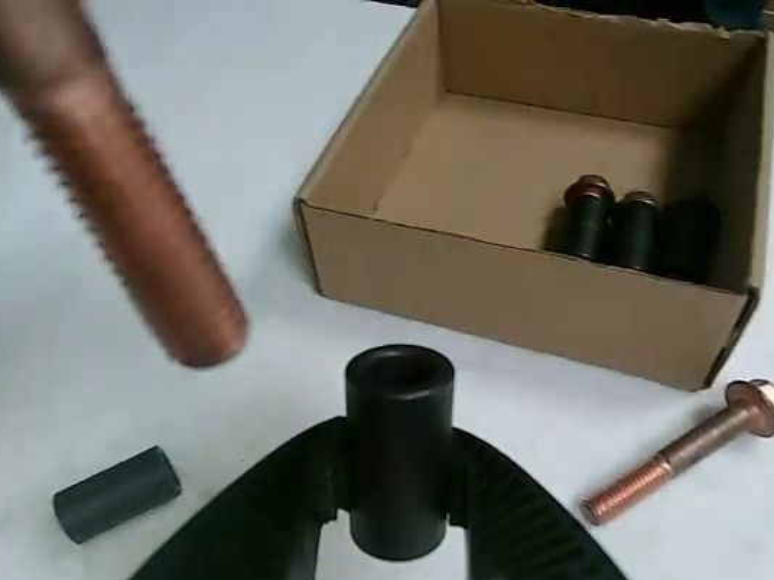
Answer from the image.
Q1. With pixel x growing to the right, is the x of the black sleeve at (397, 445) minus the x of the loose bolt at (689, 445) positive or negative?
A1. negative

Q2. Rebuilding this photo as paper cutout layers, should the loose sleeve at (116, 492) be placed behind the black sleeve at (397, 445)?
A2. yes

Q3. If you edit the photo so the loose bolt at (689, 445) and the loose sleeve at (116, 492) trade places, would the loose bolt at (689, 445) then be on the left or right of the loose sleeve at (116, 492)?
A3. left

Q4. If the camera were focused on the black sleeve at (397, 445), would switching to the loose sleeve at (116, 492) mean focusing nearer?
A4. no

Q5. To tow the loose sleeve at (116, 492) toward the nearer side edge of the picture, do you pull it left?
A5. yes

